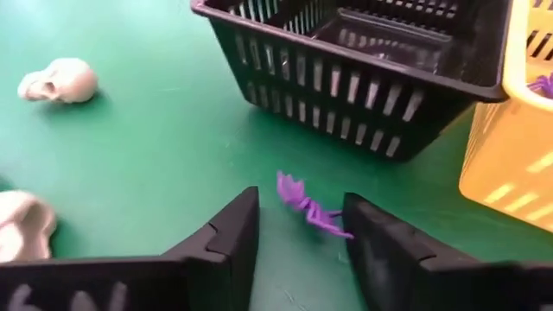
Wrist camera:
1. Please say distance from gripper finger tip until the black basket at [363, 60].
5.6 centimeters
2. Please say distance from gripper finger tip until the purple spider.
0.2 centimeters
